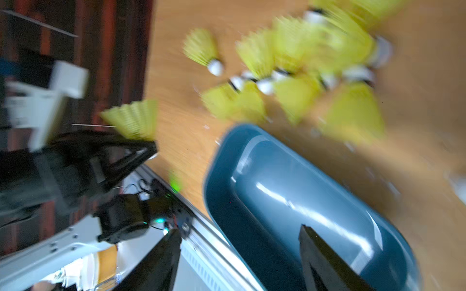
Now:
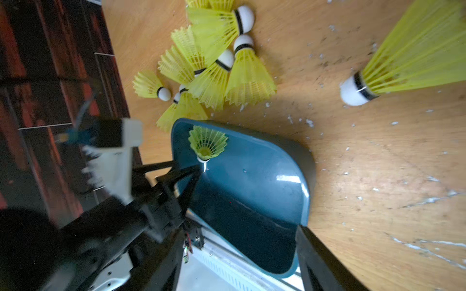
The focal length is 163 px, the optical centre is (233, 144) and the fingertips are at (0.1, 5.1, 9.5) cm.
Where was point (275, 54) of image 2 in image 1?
[390, 106]
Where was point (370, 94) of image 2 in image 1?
out of view
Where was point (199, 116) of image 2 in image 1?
[255, 115]
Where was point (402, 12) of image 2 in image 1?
out of view
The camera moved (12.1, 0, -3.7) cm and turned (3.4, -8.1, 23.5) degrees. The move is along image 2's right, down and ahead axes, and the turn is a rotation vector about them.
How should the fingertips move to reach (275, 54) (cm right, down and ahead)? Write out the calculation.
Same point in image 1: (390, 106)
Lens distortion: small
Without the rotation = (390, 106) rotated by (-3.4, 8.1, -23.5) degrees = (404, 39)
Parallax in x = 404 - 275 = 129 px
Pixels from centre = 404 - 233 = 171 px
Depth = (focal length × move right - pixels from centre × move ahead) / parallax = (163 × 12.1 - 171 × (-3.7)) / 129 = (1972.3 - (-632.7)) / 129 = 2605 / 129 = 20.2 cm
Right of the camera ≈ 5.2 cm
Down from the camera ≈ -10.4 cm
From the fingertips = (right, down, depth) - fingertips = (5.2, -10.4, 20.2) - (0.1, 5.1, 9.5) = (5.1, -15.5, 10.7) cm
Between the fingers? no
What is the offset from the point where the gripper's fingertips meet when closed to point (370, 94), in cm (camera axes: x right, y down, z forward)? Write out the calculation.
Same point in image 1: out of view, so can't triangulate
Depth by eye ≈ 13.2 cm
Right of the camera ≈ 11.1 cm
Down from the camera ≈ -3.8 cm
From the fingertips = (right, down, depth) - fingertips = (11.1, -3.8, 13.2) - (0.1, 5.1, 9.5) = (11.0, -8.9, 3.7) cm
Between the fingers? no
